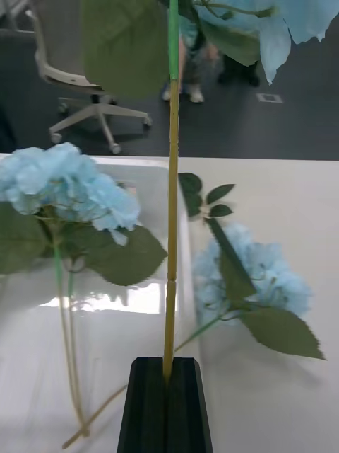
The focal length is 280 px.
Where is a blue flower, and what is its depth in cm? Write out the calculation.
Pixel: (75, 186)
Endpoints: (61, 216), (80, 153)
Size in the image = √((80 - 61)² + (216 - 153)²) = 66 px
Physical size ≈ 8.0 cm
Depth = focal length × physical size / size in the image = 280 × 8.0 / 66 = 33.9 cm
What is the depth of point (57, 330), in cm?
34.4
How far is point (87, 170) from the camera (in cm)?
32.4
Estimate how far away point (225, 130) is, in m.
2.10
